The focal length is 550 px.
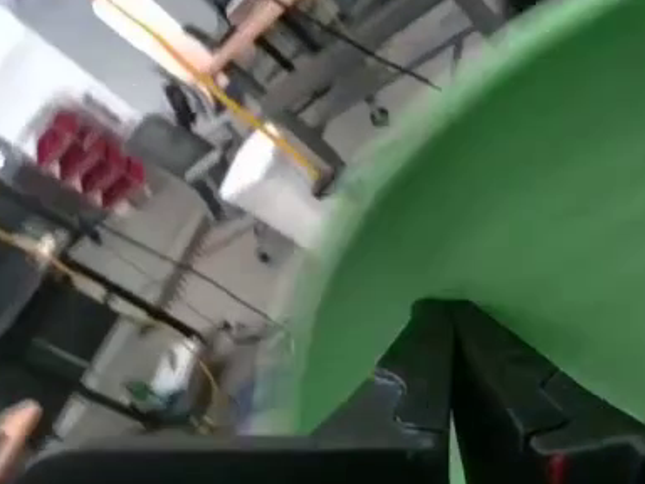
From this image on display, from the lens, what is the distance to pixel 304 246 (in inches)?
113.12

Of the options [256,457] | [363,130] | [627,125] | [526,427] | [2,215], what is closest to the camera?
[256,457]

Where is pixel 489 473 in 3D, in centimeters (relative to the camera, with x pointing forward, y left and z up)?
(7.5, -2.4, -3.3)

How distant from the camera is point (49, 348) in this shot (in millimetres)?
2811

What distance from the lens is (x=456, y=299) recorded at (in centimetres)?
10.4

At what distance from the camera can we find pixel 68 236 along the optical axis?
261.9cm

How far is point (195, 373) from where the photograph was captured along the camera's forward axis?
282.4 cm

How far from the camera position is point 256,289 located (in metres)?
3.20

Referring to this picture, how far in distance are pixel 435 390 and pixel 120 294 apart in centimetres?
293.6

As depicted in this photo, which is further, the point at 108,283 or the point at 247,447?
the point at 108,283

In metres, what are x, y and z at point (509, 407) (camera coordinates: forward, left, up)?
(0.064, -0.023, -0.020)

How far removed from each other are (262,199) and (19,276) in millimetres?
1082

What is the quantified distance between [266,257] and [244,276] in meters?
0.19

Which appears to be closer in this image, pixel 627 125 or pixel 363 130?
pixel 627 125

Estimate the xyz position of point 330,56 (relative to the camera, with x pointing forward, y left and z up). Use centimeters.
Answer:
(225.6, -3.7, 76.8)

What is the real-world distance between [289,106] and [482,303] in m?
2.69

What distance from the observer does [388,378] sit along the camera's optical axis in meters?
0.07

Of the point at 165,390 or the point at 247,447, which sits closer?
the point at 247,447

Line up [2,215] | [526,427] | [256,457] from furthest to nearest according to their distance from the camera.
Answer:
[2,215] → [526,427] → [256,457]

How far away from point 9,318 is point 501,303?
2700 mm

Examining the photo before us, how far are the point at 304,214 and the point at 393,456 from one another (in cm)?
261.3

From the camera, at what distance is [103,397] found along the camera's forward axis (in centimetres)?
277.0

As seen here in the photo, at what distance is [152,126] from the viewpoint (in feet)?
10.79
